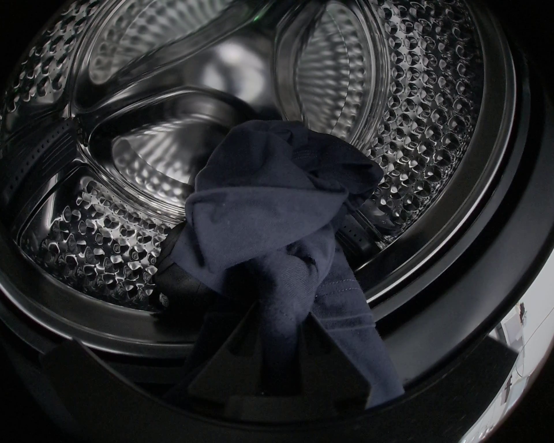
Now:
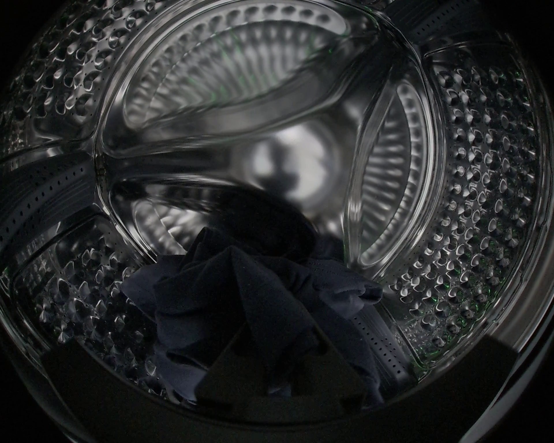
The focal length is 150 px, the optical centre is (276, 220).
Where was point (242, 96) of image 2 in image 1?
[186, 33]
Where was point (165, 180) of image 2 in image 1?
[135, 110]
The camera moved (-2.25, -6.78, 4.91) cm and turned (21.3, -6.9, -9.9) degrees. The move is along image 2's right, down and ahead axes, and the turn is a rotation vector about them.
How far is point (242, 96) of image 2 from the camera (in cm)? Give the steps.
Match in image 1: (186, 33)
Lens distortion: too large to triangulate
Depth: about 9.7 cm
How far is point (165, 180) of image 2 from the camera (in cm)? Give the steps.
Match in image 1: (135, 110)
Lens distortion: too large to triangulate
Depth: about 12.8 cm
